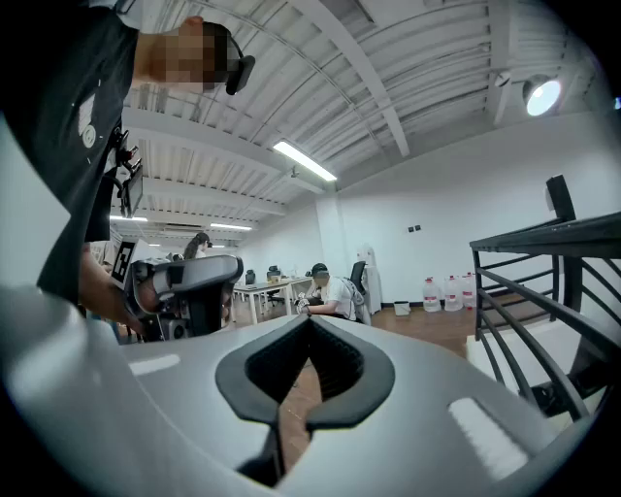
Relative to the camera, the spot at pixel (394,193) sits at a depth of 2.23 m.
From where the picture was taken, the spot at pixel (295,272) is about 3.64 m away.
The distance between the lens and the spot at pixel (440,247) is 1.79 m.
